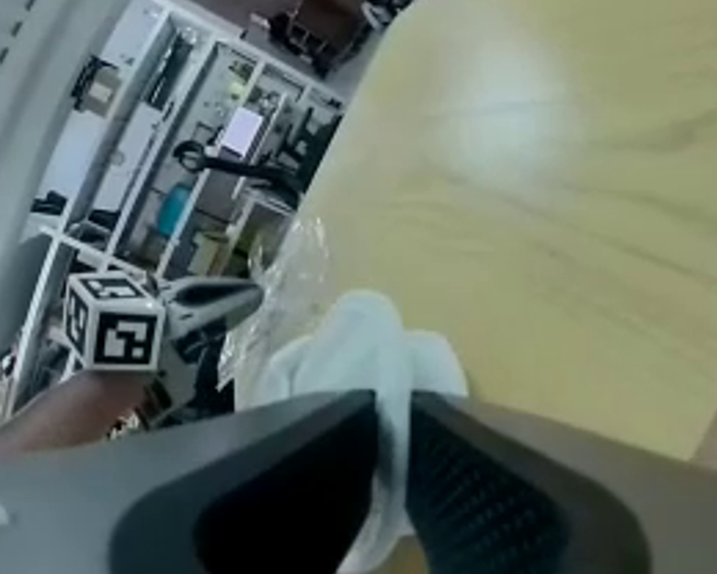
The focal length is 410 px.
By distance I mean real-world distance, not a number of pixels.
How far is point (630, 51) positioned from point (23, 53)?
401.7 centimetres

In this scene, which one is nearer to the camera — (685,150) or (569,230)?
(685,150)

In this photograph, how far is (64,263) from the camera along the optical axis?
319.5 cm

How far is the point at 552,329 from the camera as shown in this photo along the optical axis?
0.478 feet

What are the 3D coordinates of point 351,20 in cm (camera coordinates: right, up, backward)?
(-15.0, 347.7, -475.7)

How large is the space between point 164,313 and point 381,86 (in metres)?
0.363

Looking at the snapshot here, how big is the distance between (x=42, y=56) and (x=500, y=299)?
406.2 centimetres

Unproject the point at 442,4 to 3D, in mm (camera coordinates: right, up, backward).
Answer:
(94, 323, -400)

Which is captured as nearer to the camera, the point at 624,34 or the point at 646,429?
the point at 646,429

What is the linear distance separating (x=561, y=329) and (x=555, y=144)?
0.287ft

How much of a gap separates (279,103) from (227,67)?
2.599 feet

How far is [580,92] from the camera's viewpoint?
0.534 ft

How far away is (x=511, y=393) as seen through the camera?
156 millimetres

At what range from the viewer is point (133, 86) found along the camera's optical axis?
2769 mm

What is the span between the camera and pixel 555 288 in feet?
0.494

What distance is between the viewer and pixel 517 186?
18.8 centimetres

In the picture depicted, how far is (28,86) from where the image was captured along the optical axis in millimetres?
2705

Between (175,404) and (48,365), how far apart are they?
172.60 inches

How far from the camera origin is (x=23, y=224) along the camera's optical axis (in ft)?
11.022

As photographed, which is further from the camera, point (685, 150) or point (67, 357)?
point (67, 357)

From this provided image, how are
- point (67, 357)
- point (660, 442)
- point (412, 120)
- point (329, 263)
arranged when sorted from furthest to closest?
1. point (67, 357)
2. point (329, 263)
3. point (412, 120)
4. point (660, 442)

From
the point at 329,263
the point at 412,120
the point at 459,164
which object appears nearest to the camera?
the point at 459,164

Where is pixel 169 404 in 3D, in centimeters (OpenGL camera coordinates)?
(-18.7, -12.1, -41.0)
